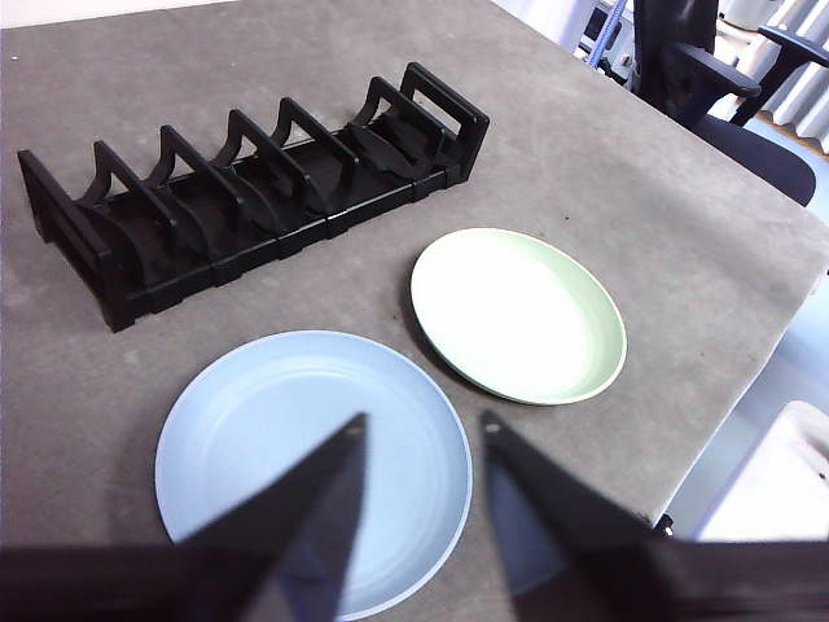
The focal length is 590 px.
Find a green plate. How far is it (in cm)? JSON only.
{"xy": [518, 315], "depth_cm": 54.3}
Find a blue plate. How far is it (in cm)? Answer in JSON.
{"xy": [272, 421], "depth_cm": 40.9}
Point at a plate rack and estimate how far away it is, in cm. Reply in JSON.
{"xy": [253, 182], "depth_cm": 52.8}
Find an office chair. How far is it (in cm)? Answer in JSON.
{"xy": [700, 71], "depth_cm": 133.3}
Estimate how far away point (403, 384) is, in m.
0.44
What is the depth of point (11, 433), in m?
0.36
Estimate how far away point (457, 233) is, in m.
0.56
